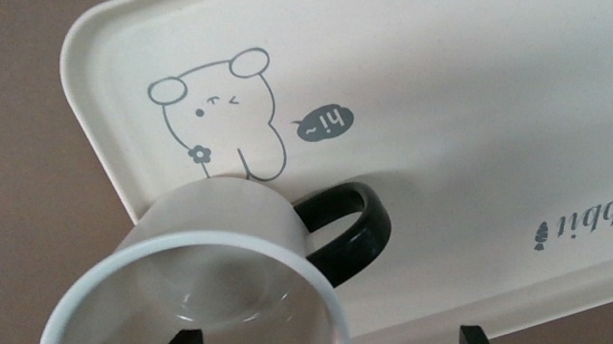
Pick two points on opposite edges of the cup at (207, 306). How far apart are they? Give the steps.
Real size ≈ 8.5 cm
Edges: (61, 300), (343, 313)
Size in pixels = √((343 - 61)² + (313 - 300)²) = 282 px
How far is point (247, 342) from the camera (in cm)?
20.7
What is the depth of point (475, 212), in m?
0.228
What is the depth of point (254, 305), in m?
0.223
